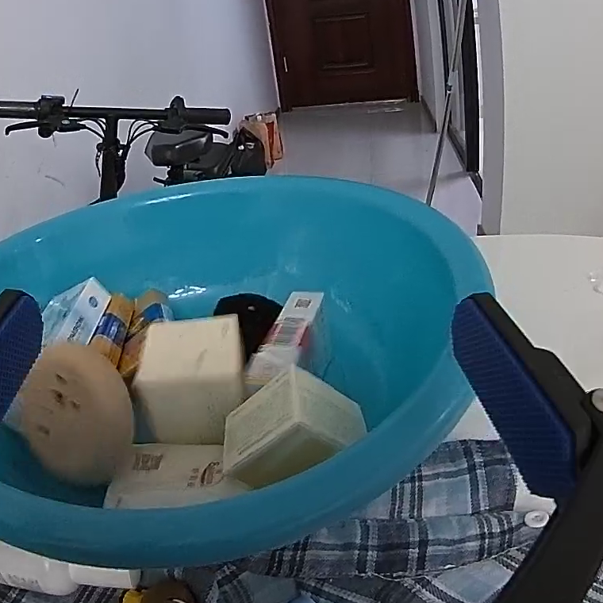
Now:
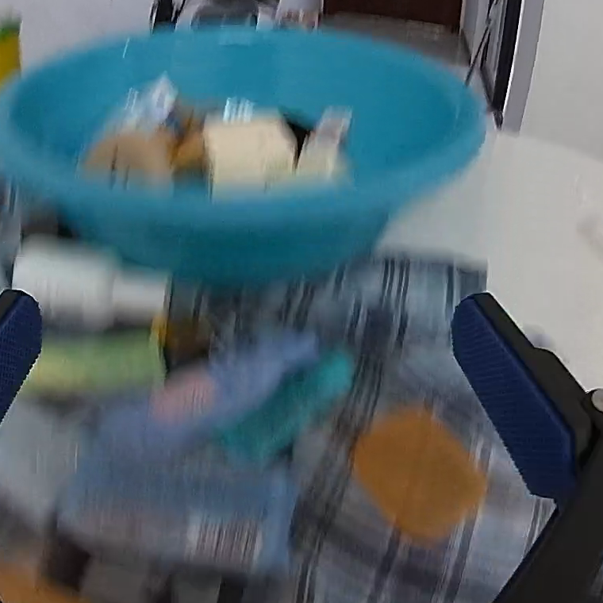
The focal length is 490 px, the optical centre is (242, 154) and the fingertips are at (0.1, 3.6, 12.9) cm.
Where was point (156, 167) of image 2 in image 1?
[99, 382]
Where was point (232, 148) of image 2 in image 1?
[169, 366]
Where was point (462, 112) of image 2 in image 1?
[459, 263]
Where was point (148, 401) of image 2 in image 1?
out of view
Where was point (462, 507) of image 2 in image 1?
out of view
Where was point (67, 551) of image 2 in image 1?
out of view
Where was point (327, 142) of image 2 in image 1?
[287, 355]
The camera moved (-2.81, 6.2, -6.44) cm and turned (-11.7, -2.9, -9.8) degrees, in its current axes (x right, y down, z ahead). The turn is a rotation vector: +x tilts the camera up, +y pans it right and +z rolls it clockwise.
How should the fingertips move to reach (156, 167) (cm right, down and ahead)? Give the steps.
Match in image 1: (99, 382)
Lens distortion: too large to triangulate
Estimated depth ≈ 31.3 cm
Right of the camera = (x - centre x) * depth / focal length = (156 - 242) * 31.3 / 490 = -5.5 cm
Down from the camera = (y - centre y) * depth / focal length = (167 - 154) * 31.3 / 490 = 0.8 cm
Offset = (right, down, depth) - fingertips = (-5.5, 0.8, 31.3) - (0.1, 3.6, 12.9) = (-5.6, -2.8, 18.4) cm
Would the fingertips close on that exact spot? no
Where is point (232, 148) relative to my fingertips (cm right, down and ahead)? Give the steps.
Match in image 1: (169, 366)
Lens distortion: too large to triangulate
Estimated depth ≈ 32.4 cm
Right of the camera = (x - centre x) * depth / focal length = (232 - 242) * 32.4 / 490 = -0.7 cm
Down from the camera = (y - centre y) * depth / focal length = (148 - 154) * 32.4 / 490 = -0.4 cm
Offset = (right, down, depth) - fingertips = (-0.7, -0.4, 32.4) - (0.1, 3.6, 12.9) = (-0.8, -4.0, 19.5) cm
Would the fingertips close on that exact spot? no
